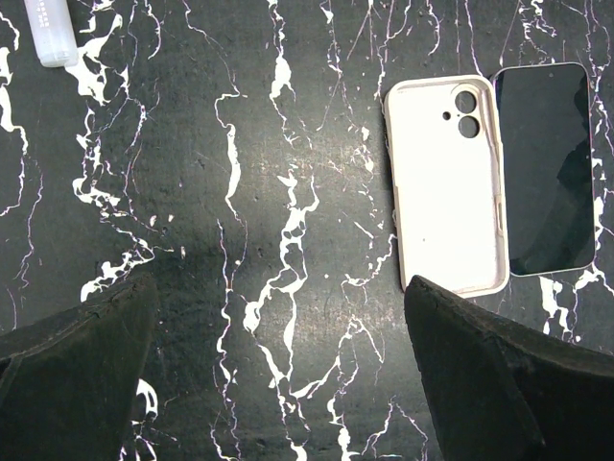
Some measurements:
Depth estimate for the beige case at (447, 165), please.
Roughly 28.7cm.
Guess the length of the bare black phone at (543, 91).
Roughly 14.7cm.
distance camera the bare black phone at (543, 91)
Roughly 29.0cm.
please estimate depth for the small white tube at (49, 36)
Roughly 24.9cm.
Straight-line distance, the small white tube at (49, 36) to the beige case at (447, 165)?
Roughly 26.9cm.
